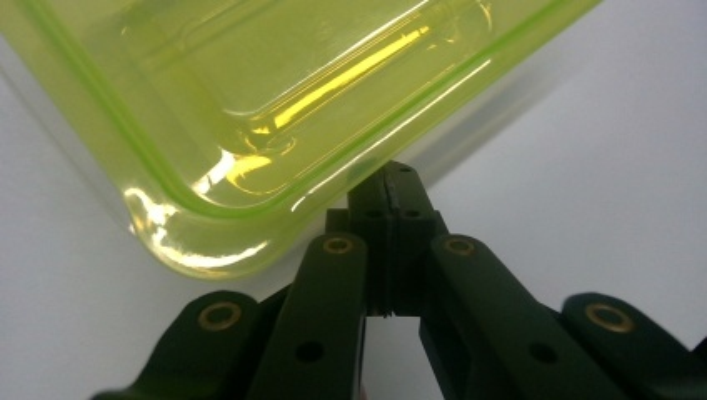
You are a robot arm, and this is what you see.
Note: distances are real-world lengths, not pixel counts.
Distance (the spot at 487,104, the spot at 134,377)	15.3 cm
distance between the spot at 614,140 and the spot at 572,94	2.6 cm
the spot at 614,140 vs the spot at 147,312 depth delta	3.5 cm
